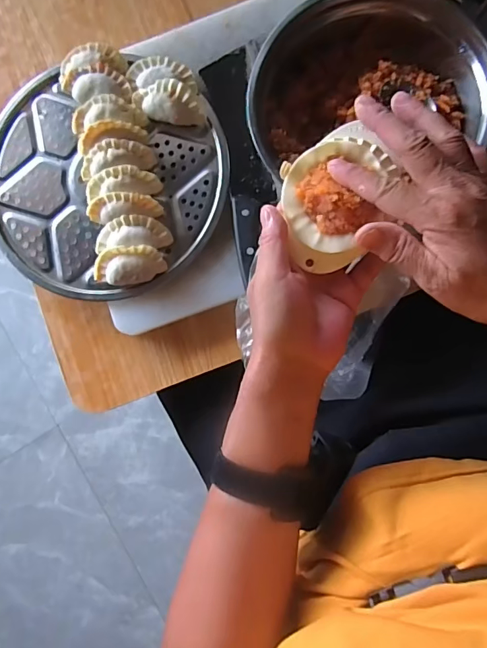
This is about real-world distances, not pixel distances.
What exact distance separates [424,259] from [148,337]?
307mm

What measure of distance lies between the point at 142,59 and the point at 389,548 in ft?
1.65

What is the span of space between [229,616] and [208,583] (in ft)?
0.07

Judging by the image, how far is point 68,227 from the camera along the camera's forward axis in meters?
0.48

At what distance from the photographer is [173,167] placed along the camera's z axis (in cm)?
47.2

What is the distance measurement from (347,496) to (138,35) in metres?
0.53

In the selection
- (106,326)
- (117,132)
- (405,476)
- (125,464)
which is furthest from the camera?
(125,464)

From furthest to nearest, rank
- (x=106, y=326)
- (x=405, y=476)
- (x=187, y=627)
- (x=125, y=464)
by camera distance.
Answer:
(x=125, y=464) > (x=106, y=326) > (x=405, y=476) > (x=187, y=627)

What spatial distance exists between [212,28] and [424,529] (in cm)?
51.6

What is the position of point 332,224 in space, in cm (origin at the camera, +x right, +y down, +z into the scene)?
(6.1, -6.9, 30.5)

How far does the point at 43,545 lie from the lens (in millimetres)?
1058

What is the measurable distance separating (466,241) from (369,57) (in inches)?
11.46

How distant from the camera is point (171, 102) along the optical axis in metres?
0.45

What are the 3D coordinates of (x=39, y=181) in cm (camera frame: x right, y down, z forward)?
(-22.5, -15.8, 48.1)

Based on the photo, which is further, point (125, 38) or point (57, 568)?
point (57, 568)

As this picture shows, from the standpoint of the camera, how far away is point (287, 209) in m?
0.31

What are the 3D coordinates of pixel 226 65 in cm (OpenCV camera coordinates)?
(-1.9, -28.4, 47.7)

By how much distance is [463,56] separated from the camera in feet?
1.38

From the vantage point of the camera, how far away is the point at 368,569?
0.30 m

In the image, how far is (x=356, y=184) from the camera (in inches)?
11.49

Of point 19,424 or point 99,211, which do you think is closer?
point 99,211

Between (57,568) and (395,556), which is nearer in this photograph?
(395,556)

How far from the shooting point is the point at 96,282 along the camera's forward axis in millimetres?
464
